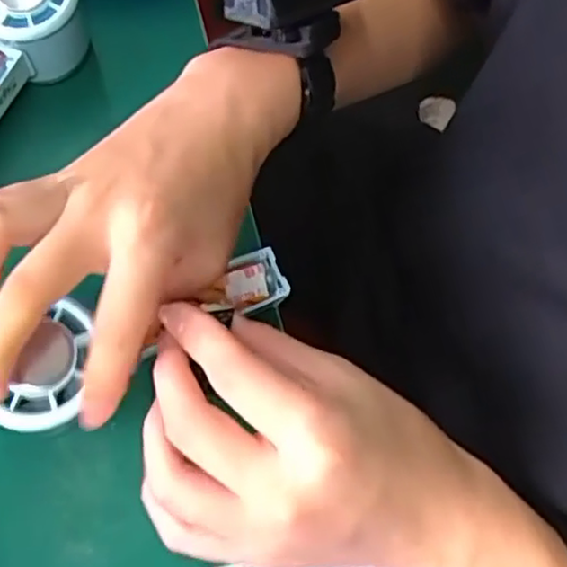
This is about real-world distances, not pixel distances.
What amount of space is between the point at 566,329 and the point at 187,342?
14.8 cm

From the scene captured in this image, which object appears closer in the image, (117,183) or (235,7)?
(117,183)

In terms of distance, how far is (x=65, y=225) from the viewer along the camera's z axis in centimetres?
25.0

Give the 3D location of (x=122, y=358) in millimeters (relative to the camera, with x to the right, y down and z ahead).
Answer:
(-63, 29, 262)

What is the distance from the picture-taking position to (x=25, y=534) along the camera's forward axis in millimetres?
317

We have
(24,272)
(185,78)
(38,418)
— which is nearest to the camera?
(24,272)

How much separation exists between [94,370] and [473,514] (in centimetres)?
15.5

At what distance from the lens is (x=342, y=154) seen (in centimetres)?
44.6

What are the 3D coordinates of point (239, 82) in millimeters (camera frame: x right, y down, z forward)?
(-20, -93, 303)

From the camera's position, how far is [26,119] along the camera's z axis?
14.71 inches

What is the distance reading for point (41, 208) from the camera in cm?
25.5

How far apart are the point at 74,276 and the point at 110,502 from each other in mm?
129

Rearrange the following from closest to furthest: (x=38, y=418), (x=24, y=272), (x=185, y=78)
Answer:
(x=24, y=272), (x=38, y=418), (x=185, y=78)

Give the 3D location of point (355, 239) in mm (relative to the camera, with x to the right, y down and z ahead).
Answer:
(49, -32, 482)

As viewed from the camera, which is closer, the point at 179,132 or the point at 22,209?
the point at 22,209

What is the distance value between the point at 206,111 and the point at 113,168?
1.98 inches

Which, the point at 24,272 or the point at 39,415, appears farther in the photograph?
the point at 39,415

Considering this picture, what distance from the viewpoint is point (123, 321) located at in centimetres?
25.7

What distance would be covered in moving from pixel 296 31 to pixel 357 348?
26.6 cm

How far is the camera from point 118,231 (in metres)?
0.251

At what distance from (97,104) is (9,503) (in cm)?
23.1

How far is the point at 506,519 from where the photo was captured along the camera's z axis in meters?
0.288

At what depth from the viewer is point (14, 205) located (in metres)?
0.248
